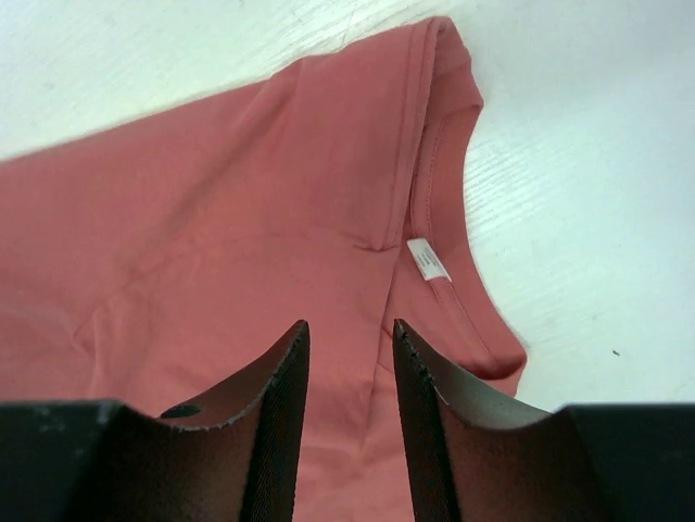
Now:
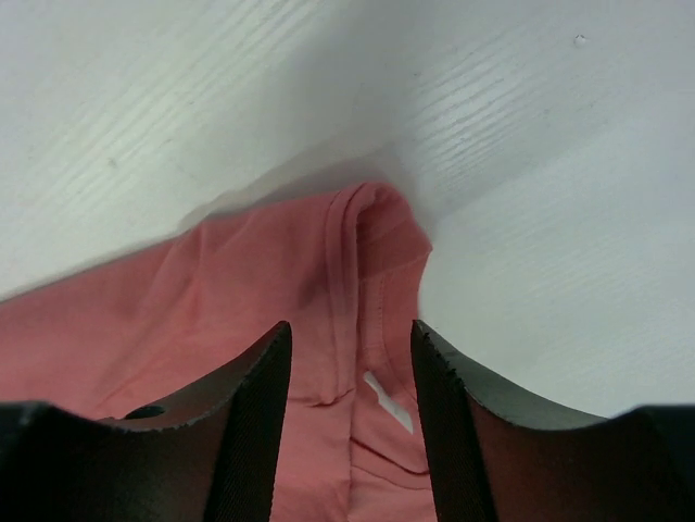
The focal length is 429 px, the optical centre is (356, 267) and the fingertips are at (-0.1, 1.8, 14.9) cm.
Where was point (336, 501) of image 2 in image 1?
[357, 401]
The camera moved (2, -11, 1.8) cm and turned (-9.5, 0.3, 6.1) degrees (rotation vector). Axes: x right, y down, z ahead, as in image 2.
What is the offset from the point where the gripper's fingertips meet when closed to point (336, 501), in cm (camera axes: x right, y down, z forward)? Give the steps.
In image 1: (357, 401)
Lens distortion: small
Without the rotation = (357, 401) rotated by (9.5, -0.3, -6.1) degrees = (365, 326)
Shift in y = 326 - 501 = -175 px
Pixels from centre = 326 - 267 = 59 px
Depth = (focal length * move down - pixels from centre * move ahead) / shift = (429 * (-11) - 59 * 1.8) / (-175) = (-4719 - 106.2) / (-175) = -4825.2 / (-175) = 27.6 cm
Right of the camera = (x - centre x) * depth / focal length = (336 - 356) * 27.6 / 429 = -1.3 cm
Down from the camera = (y - centre y) * depth / focal length = (501 - 267) * 27.6 / 429 = 15.1 cm
From the fingertips = (right, down, depth) - fingertips = (-1.3, 15.1, 27.6) - (-0.1, 1.8, 14.9) = (-1.2, 13.3, 12.7) cm
Would closing now pinch that exact spot? no
